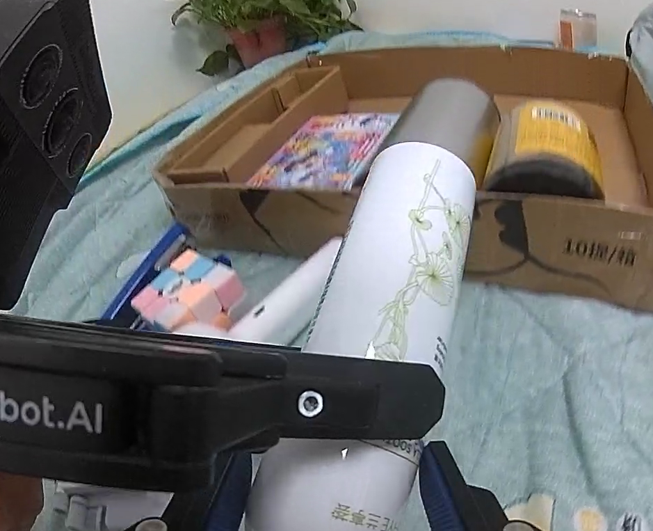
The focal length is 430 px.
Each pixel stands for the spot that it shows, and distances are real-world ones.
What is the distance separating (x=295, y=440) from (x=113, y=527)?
16.5 cm

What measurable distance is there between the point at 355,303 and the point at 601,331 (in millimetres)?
179

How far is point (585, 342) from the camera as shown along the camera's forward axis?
8.08 inches

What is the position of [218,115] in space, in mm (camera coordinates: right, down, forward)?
(-119, -168, 442)

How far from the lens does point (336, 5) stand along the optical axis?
0.985 metres

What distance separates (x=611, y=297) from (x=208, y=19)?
107.5 centimetres

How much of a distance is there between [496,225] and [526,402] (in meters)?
0.097

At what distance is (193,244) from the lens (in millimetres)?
383

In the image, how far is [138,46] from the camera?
0.855 metres

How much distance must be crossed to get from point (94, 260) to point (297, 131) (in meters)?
0.255

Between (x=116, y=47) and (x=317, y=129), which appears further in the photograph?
(x=116, y=47)

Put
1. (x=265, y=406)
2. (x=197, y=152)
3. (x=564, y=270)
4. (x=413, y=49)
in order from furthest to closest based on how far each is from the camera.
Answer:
(x=413, y=49) → (x=197, y=152) → (x=564, y=270) → (x=265, y=406)

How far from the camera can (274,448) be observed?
0.098 m

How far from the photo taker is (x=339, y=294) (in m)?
0.118

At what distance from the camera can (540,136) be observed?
0.223 metres

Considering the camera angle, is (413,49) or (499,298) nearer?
(499,298)

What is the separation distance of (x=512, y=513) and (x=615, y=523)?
0.051m

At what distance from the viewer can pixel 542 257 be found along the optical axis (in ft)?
0.733

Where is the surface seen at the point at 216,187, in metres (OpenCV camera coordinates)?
(-0.084, -0.061, 0.317)

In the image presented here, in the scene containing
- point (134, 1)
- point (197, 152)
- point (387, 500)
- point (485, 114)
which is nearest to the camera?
point (387, 500)

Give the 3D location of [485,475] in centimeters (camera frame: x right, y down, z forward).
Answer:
(7.3, 9.4, 16.7)

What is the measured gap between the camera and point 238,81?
748 millimetres

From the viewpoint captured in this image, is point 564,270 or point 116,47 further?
point 116,47
